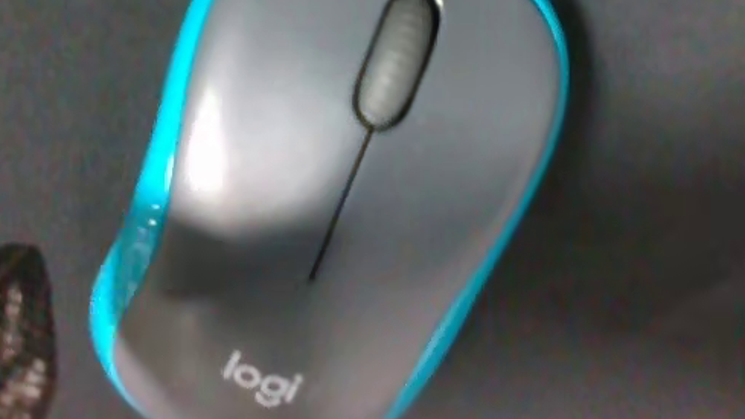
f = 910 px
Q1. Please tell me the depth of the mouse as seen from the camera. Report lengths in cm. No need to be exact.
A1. 13

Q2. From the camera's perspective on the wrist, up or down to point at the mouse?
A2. up

